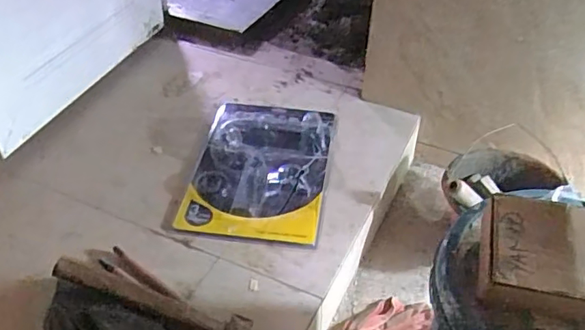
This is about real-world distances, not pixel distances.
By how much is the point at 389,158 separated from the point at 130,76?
67.6 cm

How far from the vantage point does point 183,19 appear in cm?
152.9

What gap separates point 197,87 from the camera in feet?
4.39

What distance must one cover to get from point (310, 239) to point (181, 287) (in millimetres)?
236

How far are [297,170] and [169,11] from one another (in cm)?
73.2

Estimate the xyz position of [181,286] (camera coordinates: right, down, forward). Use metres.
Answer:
(-0.187, 0.204, 0.906)

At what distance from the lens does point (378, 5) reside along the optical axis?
4.281ft

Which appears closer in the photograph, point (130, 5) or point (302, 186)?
point (302, 186)

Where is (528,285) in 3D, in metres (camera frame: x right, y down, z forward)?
(0.235, 0.121, 0.530)

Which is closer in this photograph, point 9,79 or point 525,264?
point 525,264

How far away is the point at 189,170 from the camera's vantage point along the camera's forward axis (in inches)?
43.28

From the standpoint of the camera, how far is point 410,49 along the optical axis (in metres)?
1.25

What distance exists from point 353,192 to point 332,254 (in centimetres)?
18.2

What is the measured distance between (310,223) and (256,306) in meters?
0.19

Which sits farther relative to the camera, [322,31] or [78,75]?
[322,31]

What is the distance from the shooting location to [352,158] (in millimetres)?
1158

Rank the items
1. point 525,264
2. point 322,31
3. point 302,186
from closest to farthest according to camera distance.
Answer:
1. point 525,264
2. point 302,186
3. point 322,31

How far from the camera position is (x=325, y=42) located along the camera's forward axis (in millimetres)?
1516

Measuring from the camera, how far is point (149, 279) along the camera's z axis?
0.88 meters

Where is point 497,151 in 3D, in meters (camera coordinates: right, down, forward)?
(0.430, -0.029, 1.122)

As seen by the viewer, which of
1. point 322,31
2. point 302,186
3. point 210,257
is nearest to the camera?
point 210,257

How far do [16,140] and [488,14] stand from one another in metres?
0.97

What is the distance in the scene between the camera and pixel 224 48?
1.45 m
